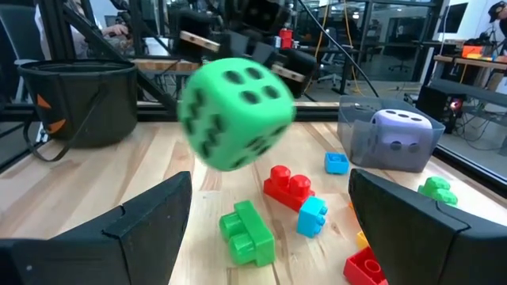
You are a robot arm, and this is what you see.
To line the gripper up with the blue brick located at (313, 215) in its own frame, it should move 5 cm to the right and 12 cm down.
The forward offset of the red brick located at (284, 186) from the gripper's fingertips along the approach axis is 20 cm.
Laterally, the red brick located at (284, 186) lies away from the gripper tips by 3 cm to the right.
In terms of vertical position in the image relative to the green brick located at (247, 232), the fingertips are further up.
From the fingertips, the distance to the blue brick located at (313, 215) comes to 19 cm.
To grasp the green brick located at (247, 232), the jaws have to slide left.
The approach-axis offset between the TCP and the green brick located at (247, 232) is 11 cm.
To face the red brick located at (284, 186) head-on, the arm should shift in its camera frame down.
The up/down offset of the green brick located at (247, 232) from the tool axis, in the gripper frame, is 12 cm down.
